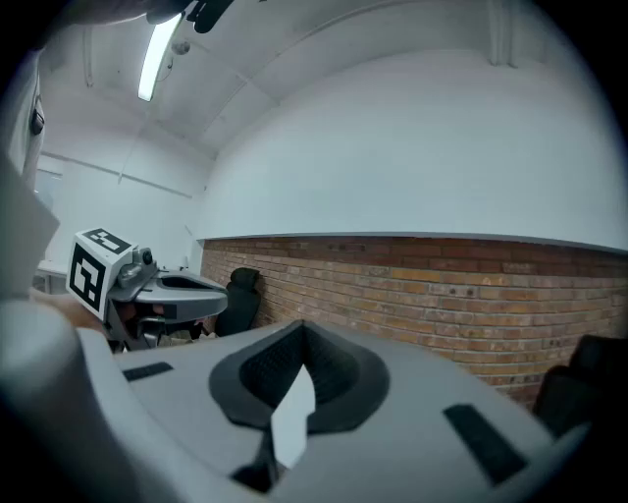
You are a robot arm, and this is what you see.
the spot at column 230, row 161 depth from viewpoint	1618 mm
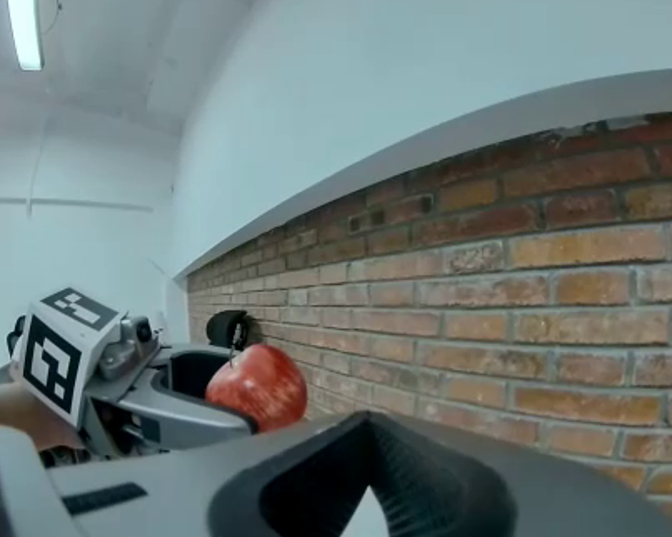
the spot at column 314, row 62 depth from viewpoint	535 mm
